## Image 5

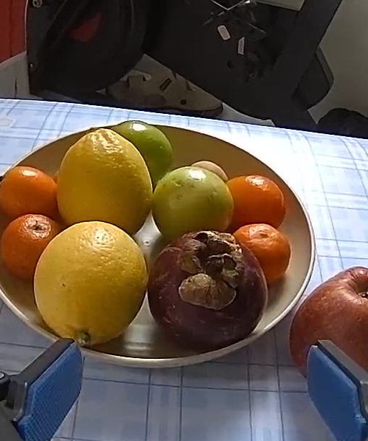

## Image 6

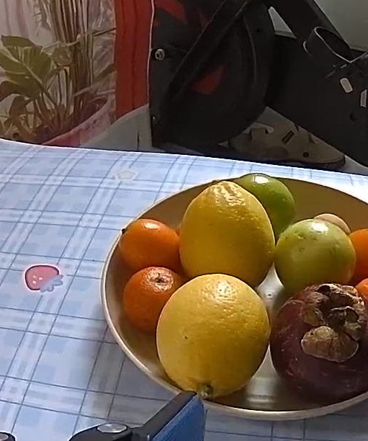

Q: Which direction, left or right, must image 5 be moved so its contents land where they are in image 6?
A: right
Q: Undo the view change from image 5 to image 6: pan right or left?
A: right
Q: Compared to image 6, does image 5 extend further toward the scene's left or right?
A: right
